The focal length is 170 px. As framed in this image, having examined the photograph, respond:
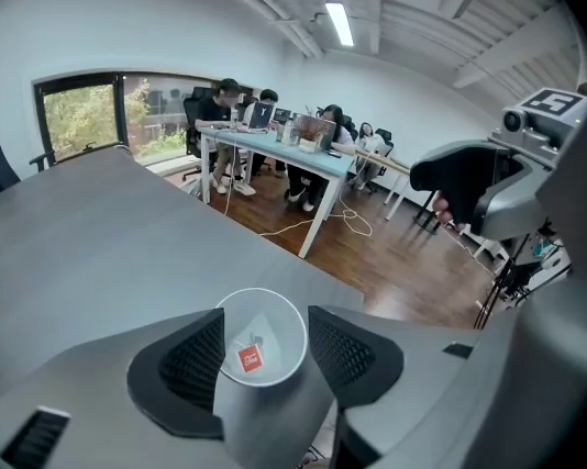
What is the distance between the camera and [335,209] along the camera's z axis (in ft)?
7.21

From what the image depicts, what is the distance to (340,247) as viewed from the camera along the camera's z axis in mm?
1608

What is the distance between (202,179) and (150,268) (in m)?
1.40

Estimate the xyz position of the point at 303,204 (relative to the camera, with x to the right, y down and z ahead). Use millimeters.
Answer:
(124, -343, 1905)

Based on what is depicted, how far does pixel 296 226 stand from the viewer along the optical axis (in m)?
1.66

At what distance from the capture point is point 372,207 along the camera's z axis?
2631 mm

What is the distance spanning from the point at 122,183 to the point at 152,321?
0.43 m

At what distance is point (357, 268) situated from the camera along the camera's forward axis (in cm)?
145.1

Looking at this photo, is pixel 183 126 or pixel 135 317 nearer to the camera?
pixel 135 317

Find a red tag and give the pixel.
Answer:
(250,358)

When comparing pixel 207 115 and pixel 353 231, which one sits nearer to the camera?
pixel 207 115

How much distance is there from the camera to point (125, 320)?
127mm

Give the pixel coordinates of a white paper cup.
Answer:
[262, 337]

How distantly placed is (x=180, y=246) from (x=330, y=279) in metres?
0.26

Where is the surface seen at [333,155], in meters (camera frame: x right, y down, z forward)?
(0.310, -0.583, 1.159)

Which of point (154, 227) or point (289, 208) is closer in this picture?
point (154, 227)

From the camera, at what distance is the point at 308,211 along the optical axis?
195.6cm

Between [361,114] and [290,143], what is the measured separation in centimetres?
323.3

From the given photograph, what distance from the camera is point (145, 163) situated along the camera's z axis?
1.54 m
